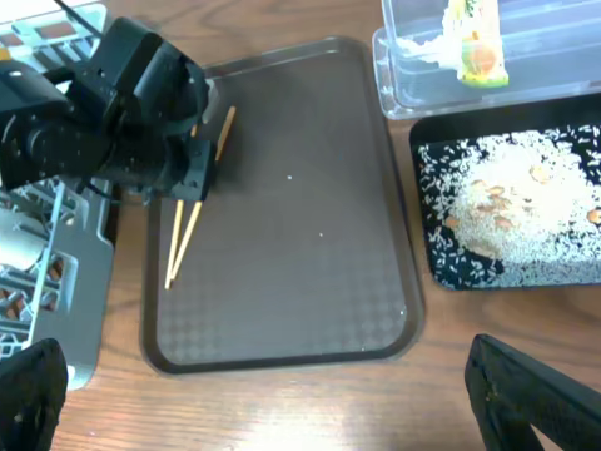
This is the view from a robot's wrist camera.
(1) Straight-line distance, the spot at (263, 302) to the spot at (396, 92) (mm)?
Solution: 295 mm
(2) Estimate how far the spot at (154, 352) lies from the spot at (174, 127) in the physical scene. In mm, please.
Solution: 252 mm
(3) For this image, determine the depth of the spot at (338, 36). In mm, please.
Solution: 543 mm
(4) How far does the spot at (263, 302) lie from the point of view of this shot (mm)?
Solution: 442 mm
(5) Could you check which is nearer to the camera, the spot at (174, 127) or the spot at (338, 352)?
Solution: the spot at (174, 127)
